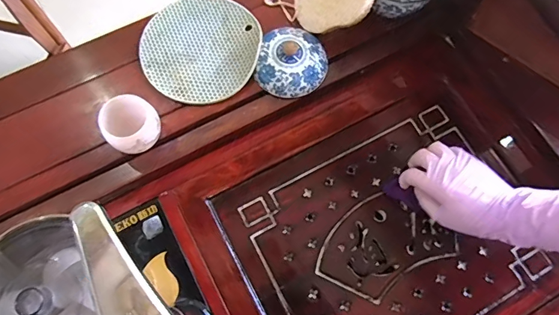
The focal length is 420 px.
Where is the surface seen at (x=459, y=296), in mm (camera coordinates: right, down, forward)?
(214, 166, 494)

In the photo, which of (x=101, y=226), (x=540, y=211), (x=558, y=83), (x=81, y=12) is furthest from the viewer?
(x=81, y=12)

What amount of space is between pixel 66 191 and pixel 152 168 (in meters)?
0.107

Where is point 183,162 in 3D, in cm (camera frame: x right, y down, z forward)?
(-12.3, 0.7, 53.6)

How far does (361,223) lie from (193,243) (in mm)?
209

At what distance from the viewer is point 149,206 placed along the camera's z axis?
52.3 centimetres

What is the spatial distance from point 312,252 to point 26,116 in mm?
401

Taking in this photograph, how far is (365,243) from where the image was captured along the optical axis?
516 millimetres

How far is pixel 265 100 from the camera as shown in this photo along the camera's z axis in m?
0.537

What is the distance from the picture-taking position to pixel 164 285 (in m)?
0.523

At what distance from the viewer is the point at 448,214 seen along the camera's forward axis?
47.5 centimetres

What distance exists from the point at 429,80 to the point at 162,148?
38.0 centimetres

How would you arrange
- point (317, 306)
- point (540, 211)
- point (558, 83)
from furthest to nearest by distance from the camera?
point (558, 83) → point (317, 306) → point (540, 211)

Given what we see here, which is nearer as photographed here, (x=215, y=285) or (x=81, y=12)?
(x=215, y=285)

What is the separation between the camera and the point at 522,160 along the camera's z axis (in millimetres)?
547

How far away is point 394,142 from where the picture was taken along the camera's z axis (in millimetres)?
560

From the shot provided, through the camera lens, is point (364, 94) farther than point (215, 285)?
Yes

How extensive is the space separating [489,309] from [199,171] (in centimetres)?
38.9

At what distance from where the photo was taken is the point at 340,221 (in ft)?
1.719

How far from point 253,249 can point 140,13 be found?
1.341m

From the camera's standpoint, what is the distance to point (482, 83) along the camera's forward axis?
587 millimetres

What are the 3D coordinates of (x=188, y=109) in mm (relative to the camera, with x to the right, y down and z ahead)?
(-116, -62, 534)

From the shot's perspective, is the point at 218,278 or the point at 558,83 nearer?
the point at 218,278
